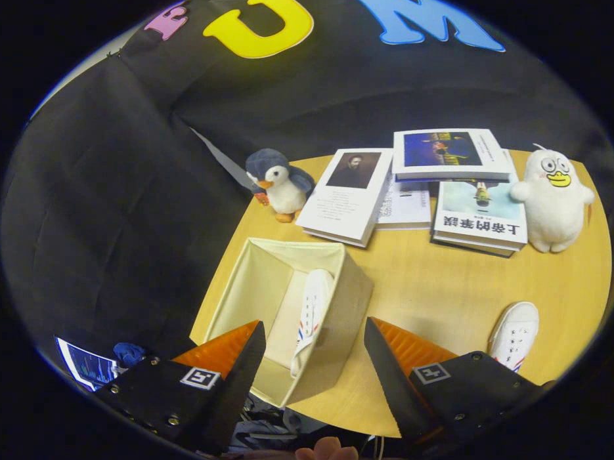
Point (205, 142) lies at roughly 95 cm from the camera.
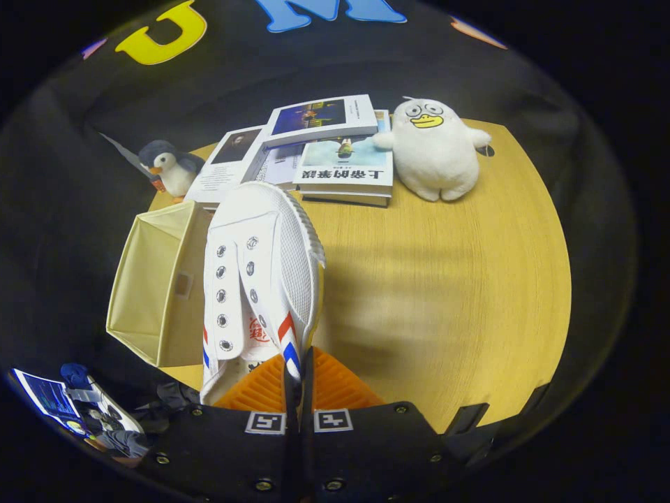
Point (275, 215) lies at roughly 13 cm from the camera.
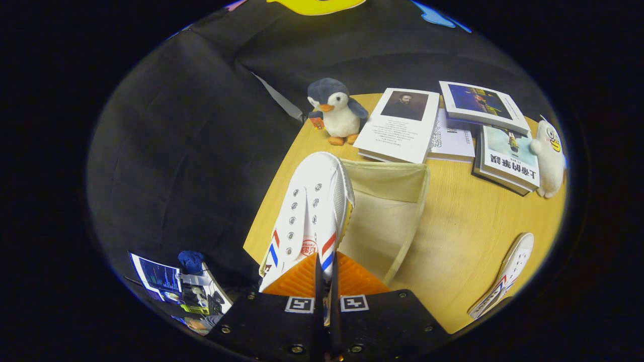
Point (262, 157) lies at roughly 95 cm from the camera.
